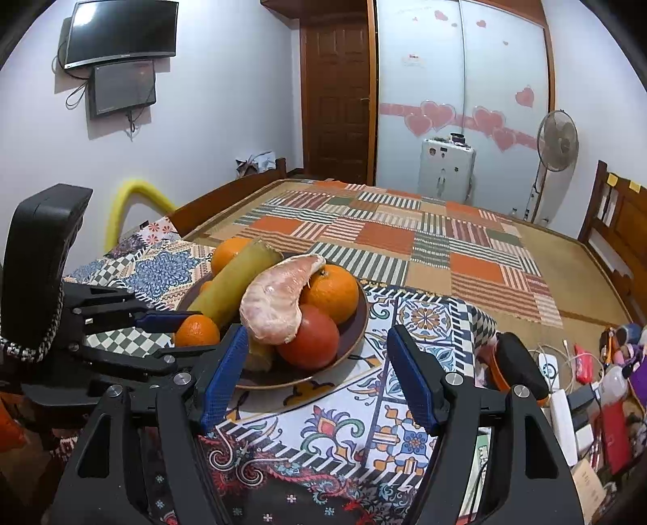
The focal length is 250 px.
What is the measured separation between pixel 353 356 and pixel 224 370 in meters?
0.155

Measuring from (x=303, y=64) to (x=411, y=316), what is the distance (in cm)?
298.6

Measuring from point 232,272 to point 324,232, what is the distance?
0.642 metres

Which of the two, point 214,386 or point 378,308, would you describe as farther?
point 378,308

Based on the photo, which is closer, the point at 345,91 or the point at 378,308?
the point at 378,308

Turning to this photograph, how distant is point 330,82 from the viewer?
7.068 ft

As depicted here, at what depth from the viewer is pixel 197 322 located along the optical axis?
16.3cm

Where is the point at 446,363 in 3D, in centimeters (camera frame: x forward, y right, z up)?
(19.8, 12.1, -8.9)

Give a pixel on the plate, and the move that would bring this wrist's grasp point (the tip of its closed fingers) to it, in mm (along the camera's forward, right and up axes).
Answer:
(356, 335), offset (76, 33, -21)

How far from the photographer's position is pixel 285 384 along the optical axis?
0.163 m

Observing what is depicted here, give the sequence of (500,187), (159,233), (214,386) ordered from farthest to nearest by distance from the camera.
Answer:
(500,187) > (159,233) > (214,386)

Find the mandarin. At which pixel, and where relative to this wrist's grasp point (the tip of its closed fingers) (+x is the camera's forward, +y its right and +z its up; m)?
[197, 330], offset (0.029, -0.085, -0.008)

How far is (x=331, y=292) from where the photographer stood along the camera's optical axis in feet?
0.685

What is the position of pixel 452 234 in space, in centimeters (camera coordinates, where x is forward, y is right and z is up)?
(82.2, 50.3, 12.4)

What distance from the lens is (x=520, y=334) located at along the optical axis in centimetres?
42.7

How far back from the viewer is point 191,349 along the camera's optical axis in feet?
0.450

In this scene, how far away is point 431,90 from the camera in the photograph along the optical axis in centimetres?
142.1

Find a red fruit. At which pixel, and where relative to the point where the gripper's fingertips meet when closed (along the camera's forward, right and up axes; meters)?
[309,337], offset (0.038, -0.005, -0.011)

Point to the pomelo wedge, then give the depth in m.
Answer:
[275,301], 0.174 m

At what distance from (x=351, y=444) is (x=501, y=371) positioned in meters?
0.297

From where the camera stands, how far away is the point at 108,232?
3.220ft
